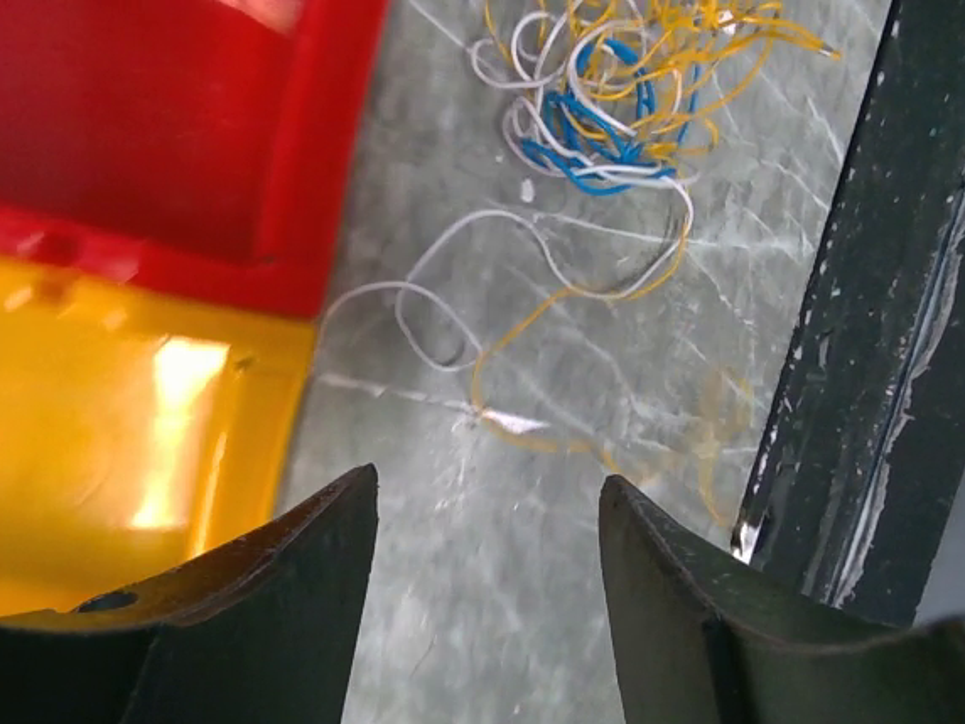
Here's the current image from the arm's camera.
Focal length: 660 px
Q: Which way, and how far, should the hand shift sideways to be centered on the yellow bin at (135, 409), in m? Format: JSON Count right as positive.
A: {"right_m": -0.123}
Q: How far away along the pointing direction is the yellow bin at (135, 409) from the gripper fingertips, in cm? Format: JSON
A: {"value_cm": 5.8}
